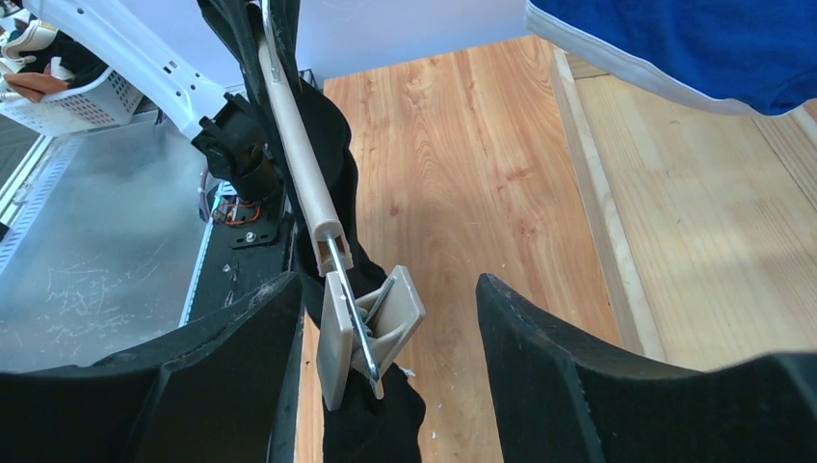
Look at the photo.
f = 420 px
The distance from the gripper fingertips to the clip at (389,308) is what? Use cm. Answer: approx. 1.1 cm
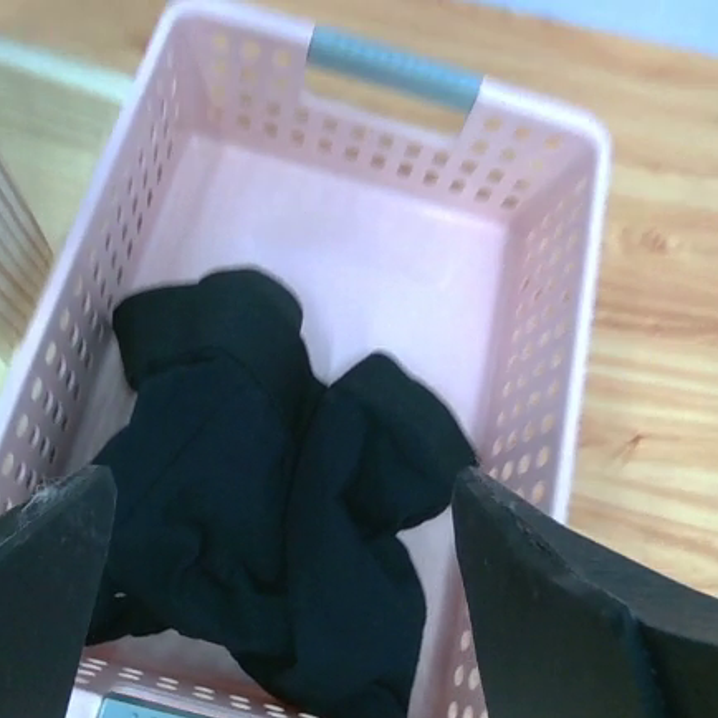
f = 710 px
The distance from the gripper fingertips to the pink basket at (427,232) is what? Use cm. Answer: approx. 27.2 cm
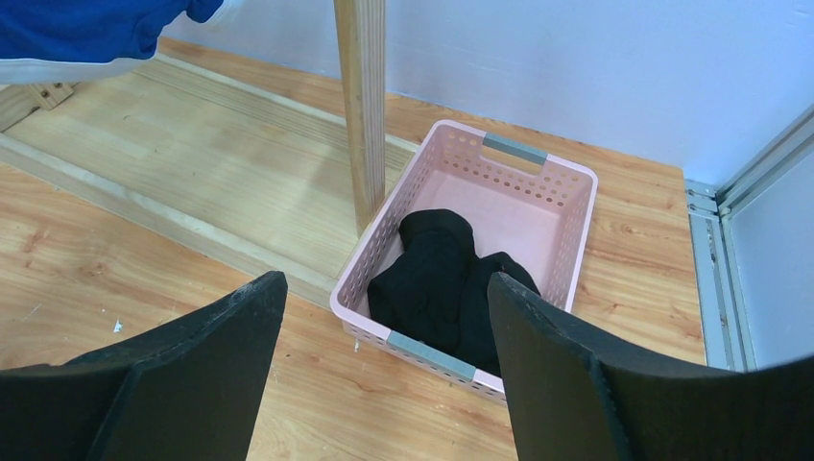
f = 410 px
The distance from the gripper fingertips to the pink basket at (527,210) is what? Use cm. Answer: approx. 44.3 cm
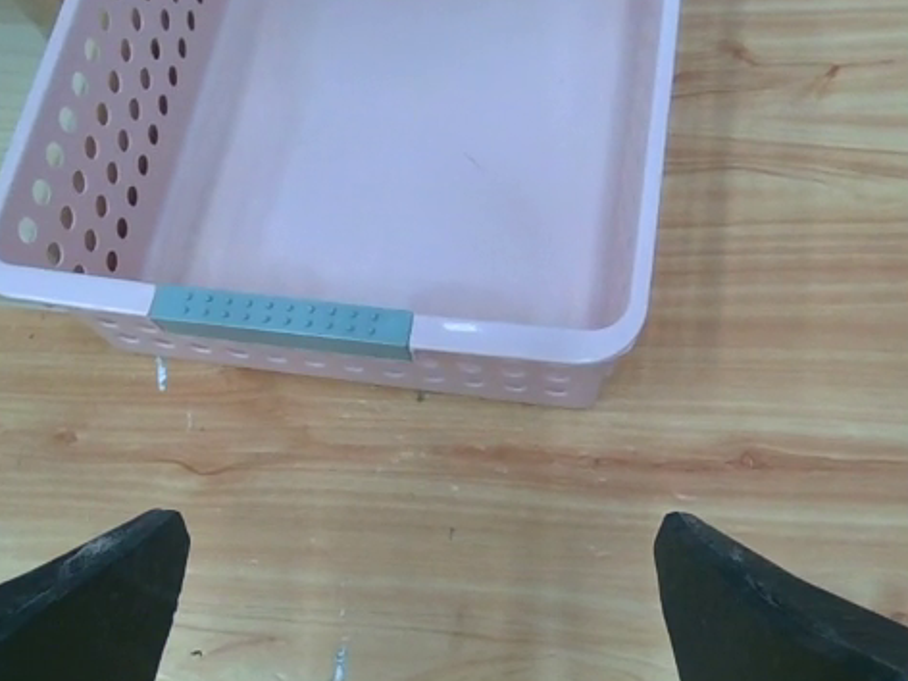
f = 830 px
The distance from the gripper fingertips to the pink basket at (331,170) is what? Use cm. Answer: approx. 24.2 cm
